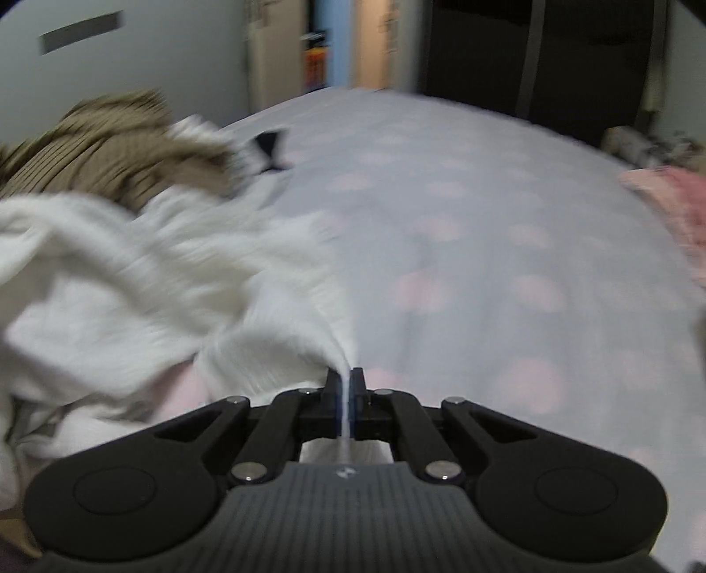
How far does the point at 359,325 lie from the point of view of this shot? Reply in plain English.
The distance between the lens and the point at 359,325 is 312 mm.
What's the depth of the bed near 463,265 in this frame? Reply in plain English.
In this image, the depth of the bed near 463,265 is roughly 388 mm.
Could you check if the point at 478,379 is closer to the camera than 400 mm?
yes
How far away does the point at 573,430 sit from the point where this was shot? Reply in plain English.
In camera coordinates, the point at 573,430 has a depth of 229 mm.
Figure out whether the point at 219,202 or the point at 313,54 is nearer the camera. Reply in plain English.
Weighing the point at 313,54 against the point at 219,202 for camera distance, the nearer is the point at 219,202.
